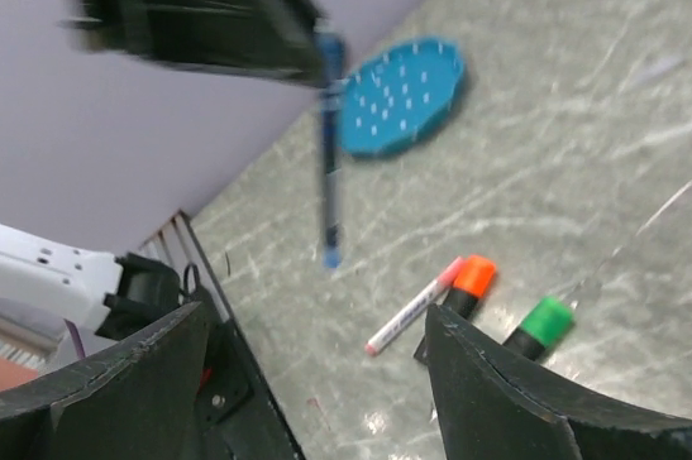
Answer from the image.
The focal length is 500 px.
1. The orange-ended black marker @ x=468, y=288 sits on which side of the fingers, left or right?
I'd say right.
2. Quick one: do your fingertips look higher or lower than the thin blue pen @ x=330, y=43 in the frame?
The fingertips are lower in the frame.
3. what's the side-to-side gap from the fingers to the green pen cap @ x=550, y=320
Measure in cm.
17.1 cm right, roughly.
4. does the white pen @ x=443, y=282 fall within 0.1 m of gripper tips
No
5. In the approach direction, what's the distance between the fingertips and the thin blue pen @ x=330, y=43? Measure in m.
Looks like 0.103 m.
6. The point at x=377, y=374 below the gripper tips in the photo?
Yes.
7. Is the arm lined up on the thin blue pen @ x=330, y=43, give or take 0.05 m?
Yes
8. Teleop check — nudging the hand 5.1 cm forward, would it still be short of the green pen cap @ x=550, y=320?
Yes
